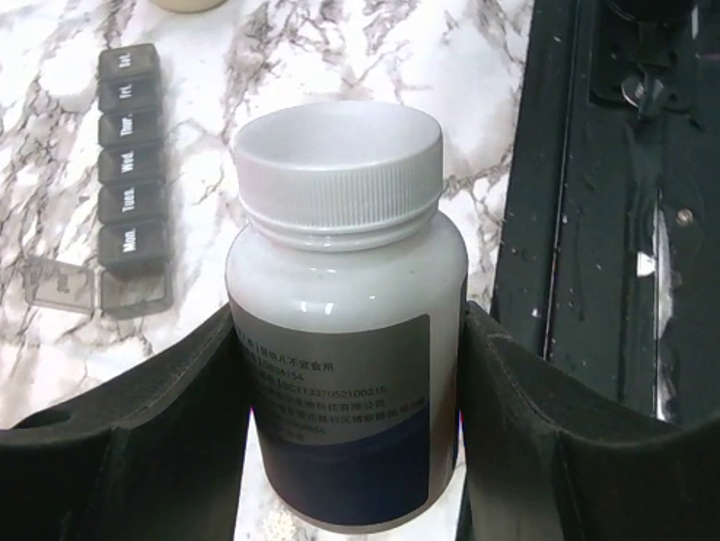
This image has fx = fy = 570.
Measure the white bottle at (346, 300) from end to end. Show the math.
True size ≈ 9.3 cm
Endpoints: (346, 102), (346, 532)
Size in pixels = 532 - 102 = 430 px
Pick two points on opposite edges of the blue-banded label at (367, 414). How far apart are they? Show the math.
True size ≈ 3.7 cm
Endpoints: (255, 414), (429, 414)
Size in pixels = 429 - 255 = 174 px
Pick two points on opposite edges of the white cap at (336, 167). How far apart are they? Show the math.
True size ≈ 3.7 cm
Endpoints: (236, 167), (442, 167)
Size in pixels = 442 - 236 = 206 px
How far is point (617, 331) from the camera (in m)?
0.34
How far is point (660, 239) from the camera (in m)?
0.36
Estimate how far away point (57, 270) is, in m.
0.36
